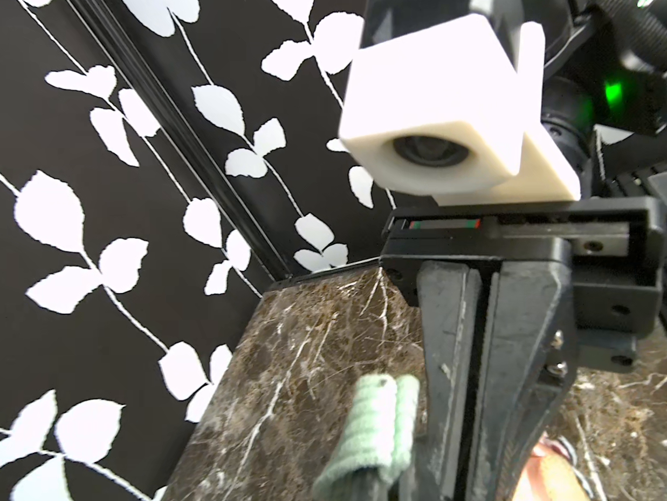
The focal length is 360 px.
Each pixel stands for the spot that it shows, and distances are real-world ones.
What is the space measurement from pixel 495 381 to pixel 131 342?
0.634 meters

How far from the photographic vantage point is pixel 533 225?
113 millimetres

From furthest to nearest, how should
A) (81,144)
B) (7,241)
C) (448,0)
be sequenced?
(81,144)
(7,241)
(448,0)

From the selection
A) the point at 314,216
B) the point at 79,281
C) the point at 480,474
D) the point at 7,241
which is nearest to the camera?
the point at 480,474

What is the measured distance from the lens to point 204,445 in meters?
0.622

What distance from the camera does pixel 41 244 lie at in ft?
1.805

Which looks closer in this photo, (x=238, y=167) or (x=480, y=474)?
(x=480, y=474)

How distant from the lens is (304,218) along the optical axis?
0.838 metres

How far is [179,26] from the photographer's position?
657 mm

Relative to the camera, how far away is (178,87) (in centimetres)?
72.6

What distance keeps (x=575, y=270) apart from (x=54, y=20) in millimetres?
782

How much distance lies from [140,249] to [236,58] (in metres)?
0.342

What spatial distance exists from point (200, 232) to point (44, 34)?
1.135 ft

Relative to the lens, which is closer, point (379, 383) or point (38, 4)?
point (379, 383)

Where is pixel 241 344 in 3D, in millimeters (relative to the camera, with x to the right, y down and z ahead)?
(-178, 177, 775)

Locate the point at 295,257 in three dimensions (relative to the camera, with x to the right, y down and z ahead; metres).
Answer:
(-0.086, 0.015, 0.921)

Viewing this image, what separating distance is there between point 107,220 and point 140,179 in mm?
96

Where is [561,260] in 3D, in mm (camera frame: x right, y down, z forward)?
(68, 3, 98)

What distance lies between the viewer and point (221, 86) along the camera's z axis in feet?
2.302

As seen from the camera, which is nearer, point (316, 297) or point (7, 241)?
point (7, 241)

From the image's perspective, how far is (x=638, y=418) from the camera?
0.332 metres

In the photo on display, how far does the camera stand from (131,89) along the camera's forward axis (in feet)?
2.333
